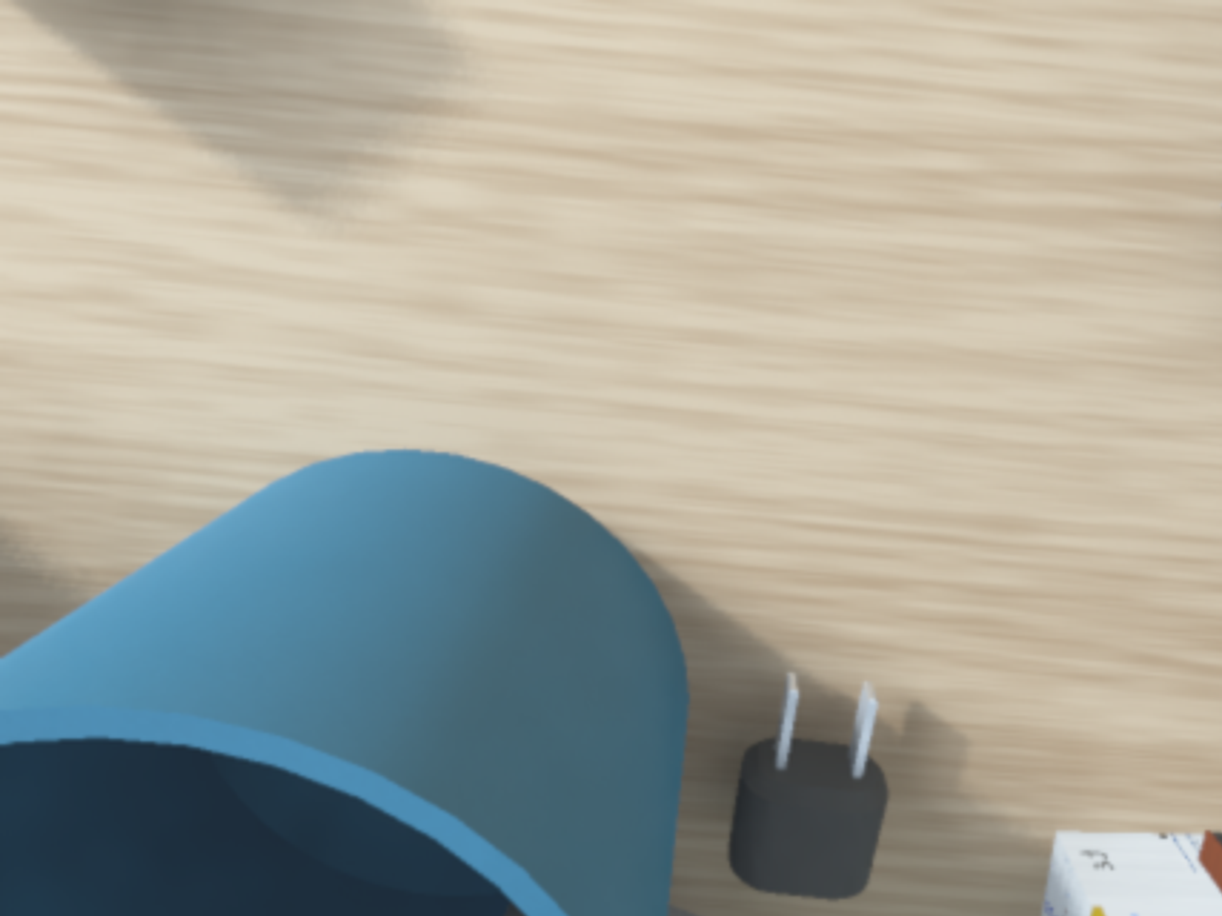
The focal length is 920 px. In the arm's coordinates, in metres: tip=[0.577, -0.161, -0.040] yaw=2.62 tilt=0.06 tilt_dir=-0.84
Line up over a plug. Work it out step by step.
Plug: at (808, 808)
Spot straight below the gripper: (874, 803)
Offset right in the image ≈ -0.011 m
Offset up in the image ≈ 0.001 m
Image right, in the arm's axes = (cos(yaw), sin(yaw)) = (cos(2.62), sin(2.62)) = (-0.867, 0.498)
Image up, in the arm's axes = (-sin(yaw), cos(yaw)) = (-0.498, -0.867)
Move = offset right × image right + offset up × image up = -0.011 × (-0.867, 0.498) + 0.001 × (-0.498, -0.867) = (0.009, -0.006) m
New position = tip + move = (0.577, -0.161) + (0.009, -0.006) = (0.586, -0.167) m
Distance to move = √(0.009² + (-0.006)²) = 0.011 m
Already lined up (within 0.02 m)? 0.011 < 0.02, so yes
